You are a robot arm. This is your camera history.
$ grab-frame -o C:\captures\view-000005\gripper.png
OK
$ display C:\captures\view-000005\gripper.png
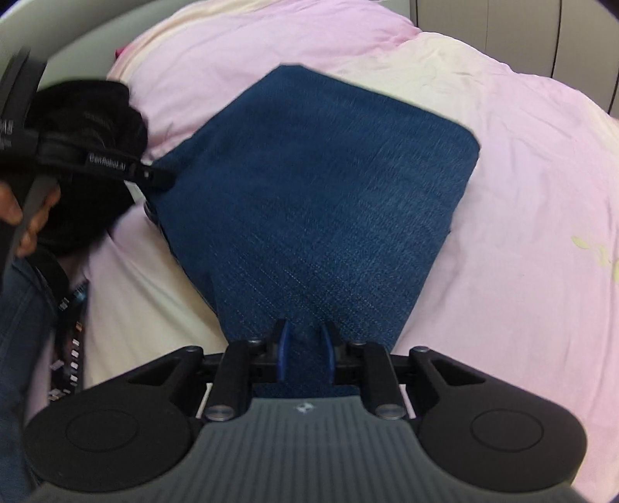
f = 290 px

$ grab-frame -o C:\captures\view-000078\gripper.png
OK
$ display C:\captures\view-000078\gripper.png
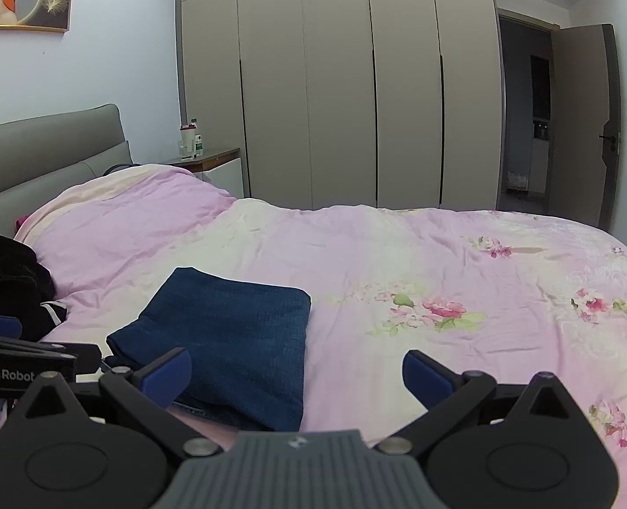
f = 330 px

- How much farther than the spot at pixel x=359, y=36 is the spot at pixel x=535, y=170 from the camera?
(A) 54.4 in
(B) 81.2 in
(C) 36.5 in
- B
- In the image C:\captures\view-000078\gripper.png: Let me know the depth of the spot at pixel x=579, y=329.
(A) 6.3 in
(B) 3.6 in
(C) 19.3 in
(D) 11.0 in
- C
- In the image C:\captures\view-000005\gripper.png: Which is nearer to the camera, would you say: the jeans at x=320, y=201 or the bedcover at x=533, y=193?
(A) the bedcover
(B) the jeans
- B
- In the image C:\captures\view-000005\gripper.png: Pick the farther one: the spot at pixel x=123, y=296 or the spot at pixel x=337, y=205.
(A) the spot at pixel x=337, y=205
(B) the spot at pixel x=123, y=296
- B
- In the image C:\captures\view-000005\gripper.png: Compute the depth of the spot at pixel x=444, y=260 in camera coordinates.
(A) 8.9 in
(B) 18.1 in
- A
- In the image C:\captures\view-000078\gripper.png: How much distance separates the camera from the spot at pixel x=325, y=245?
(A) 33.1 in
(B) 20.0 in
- A
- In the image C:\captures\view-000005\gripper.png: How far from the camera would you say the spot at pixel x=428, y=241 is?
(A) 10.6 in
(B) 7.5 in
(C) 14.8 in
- B
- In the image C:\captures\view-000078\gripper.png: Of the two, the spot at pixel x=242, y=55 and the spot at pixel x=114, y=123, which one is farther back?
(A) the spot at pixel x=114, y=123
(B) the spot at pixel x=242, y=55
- B
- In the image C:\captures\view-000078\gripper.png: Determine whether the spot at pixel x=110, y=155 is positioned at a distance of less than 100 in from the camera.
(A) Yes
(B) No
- A
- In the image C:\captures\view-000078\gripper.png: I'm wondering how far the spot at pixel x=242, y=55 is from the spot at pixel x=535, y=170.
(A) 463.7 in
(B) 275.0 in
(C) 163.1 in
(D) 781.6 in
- C
